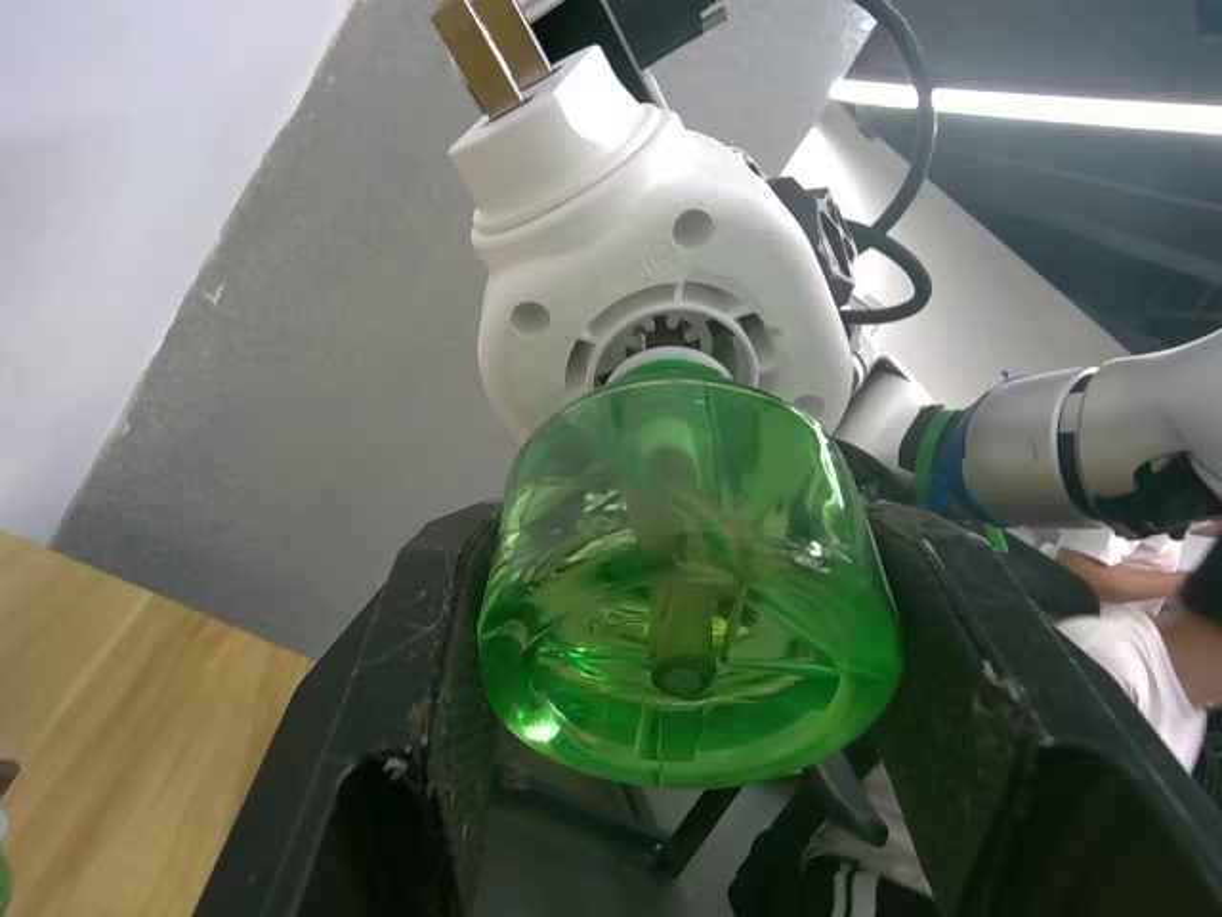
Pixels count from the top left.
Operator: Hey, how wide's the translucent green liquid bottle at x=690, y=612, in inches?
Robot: Around 1.6 inches across.
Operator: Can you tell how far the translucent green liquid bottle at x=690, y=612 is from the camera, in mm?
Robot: It's about 73 millimeters away.
